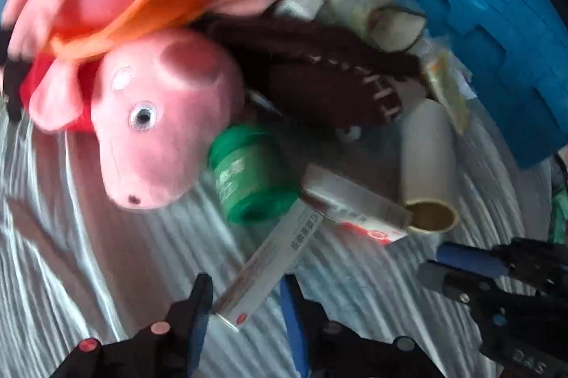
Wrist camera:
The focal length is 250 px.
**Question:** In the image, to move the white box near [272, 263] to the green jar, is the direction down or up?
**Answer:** up

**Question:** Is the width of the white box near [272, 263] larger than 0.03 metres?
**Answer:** no

